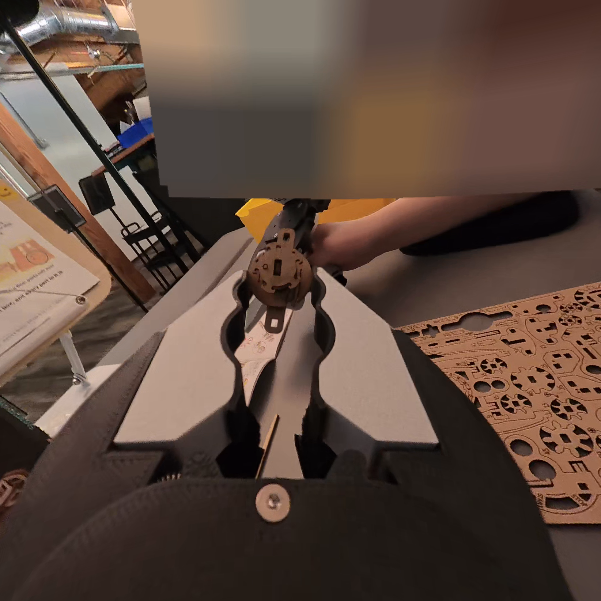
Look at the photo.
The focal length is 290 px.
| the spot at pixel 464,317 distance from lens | 0.285 metres |
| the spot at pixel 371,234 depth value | 0.349 metres |
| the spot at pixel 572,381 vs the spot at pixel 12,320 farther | the spot at pixel 12,320 |
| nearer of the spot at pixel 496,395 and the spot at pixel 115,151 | the spot at pixel 496,395 |
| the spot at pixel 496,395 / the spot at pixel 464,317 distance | 0.087 metres |
